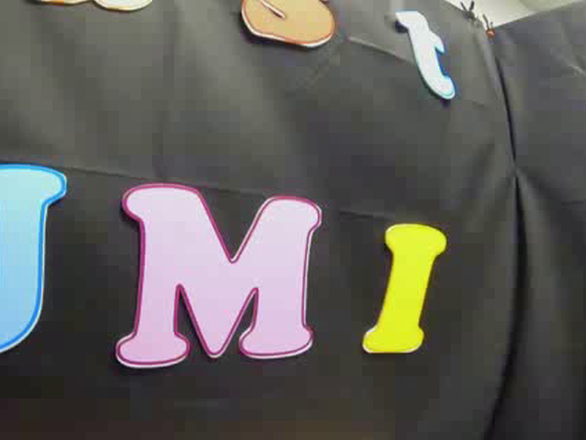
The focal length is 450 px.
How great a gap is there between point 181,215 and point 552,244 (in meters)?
0.865

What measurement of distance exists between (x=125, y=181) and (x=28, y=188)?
5.31 inches

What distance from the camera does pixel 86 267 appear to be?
0.543 meters

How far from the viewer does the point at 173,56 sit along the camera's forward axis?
2.064 ft

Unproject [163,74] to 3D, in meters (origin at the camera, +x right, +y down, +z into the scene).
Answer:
(-0.182, -0.255, 0.618)

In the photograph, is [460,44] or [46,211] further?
[460,44]

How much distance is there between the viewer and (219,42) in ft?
2.203

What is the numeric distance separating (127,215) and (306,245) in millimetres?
289

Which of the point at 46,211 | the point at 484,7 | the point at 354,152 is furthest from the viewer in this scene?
the point at 484,7

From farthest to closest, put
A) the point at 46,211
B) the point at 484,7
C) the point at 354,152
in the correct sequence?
the point at 484,7
the point at 354,152
the point at 46,211

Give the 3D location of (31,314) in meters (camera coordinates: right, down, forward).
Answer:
(-0.340, 0.140, 0.493)

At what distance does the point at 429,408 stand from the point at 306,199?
0.595m

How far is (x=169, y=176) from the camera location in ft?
1.995

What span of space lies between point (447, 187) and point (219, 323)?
1.892 ft

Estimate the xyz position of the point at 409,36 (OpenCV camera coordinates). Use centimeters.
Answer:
(28.9, -46.6, 90.6)

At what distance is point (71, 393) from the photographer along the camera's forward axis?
527 mm

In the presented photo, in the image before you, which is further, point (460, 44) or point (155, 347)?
point (460, 44)

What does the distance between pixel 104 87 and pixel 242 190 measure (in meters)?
0.269

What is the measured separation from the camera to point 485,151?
3.216 ft

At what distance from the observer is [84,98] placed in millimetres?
557

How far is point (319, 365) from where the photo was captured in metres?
0.735

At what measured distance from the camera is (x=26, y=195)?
1.652ft

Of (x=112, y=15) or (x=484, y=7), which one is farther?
(x=484, y=7)
